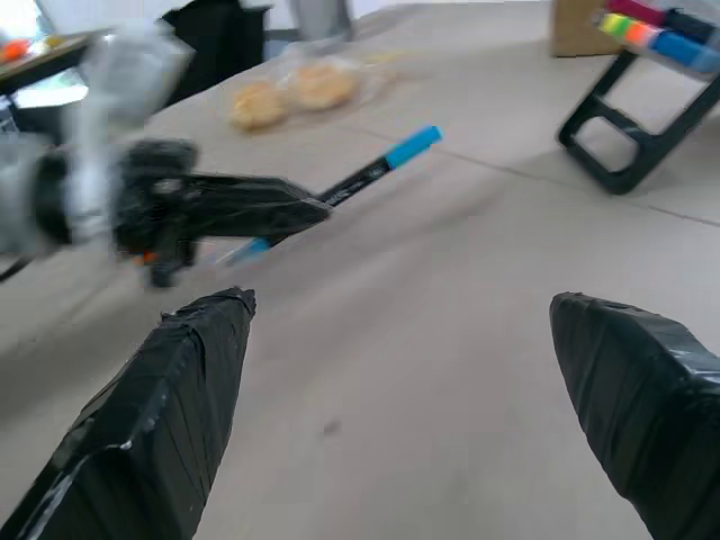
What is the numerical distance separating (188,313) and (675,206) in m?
0.256

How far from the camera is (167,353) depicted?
0.067 metres

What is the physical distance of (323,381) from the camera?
0.204 metres

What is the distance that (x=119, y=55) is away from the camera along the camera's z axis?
0.651 ft

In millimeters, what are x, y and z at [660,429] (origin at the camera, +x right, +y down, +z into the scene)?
(44, 23, 63)

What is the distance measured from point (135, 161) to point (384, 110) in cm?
28.8

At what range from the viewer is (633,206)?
9.53 inches

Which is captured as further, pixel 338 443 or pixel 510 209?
pixel 510 209

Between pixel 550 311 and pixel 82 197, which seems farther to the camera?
pixel 82 197

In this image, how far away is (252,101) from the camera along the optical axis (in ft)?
1.511

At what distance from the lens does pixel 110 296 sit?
0.300 m

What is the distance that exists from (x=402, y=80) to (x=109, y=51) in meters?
0.358

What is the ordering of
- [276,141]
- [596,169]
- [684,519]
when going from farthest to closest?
[276,141] > [596,169] > [684,519]

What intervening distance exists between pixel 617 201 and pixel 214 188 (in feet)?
0.724

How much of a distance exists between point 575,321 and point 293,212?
0.172 m

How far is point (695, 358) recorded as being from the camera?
0.064 meters

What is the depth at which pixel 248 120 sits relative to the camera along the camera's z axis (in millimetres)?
463

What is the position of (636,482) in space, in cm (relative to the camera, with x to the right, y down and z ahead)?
(4.4, 3.3, 6.9)

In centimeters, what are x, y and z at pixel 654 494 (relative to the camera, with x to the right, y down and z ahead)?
(4.5, 3.4, 6.5)

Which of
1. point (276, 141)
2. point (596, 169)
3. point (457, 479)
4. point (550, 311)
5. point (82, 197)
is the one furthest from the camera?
point (276, 141)

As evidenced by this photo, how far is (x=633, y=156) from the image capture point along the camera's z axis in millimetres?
276

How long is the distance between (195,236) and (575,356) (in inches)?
7.69

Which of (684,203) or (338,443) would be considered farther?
(684,203)
